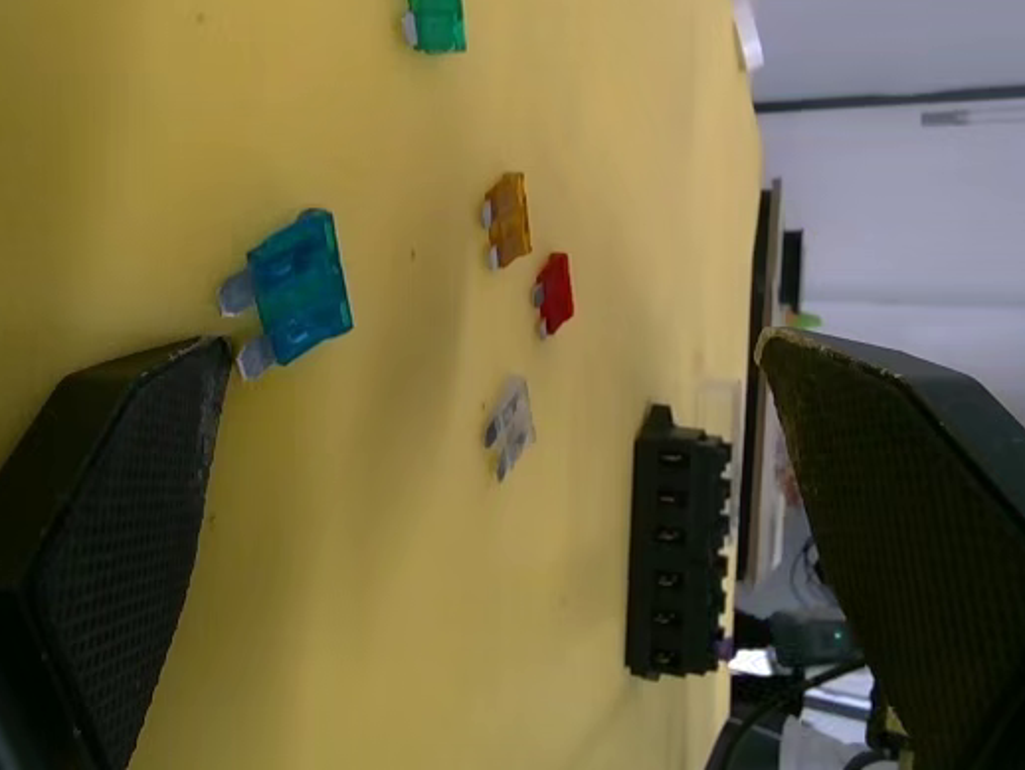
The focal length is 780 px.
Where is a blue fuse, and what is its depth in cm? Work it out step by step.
Pixel: (291, 280)
Opposite edges: (262, 244), (311, 347)
Apparent size = √((311 − 262)² + (347 − 244)²) = 114 px
True size ≈ 1.5 cm
Distance = focal length × true size / apparent size = 780 × 1.5 / 114 = 10.3 cm
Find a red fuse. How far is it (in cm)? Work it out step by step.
Pixel: (551, 295)
Opposite edges: (548, 256), (555, 331)
Apparent size = √((555 − 548)² + (331 − 256)²) = 75 px
True size ≈ 2.0 cm
Distance = focal length × true size / apparent size = 780 × 2.0 / 75 = 20.8 cm
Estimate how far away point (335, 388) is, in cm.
11.8
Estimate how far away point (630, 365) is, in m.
0.290
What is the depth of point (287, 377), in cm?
10.8
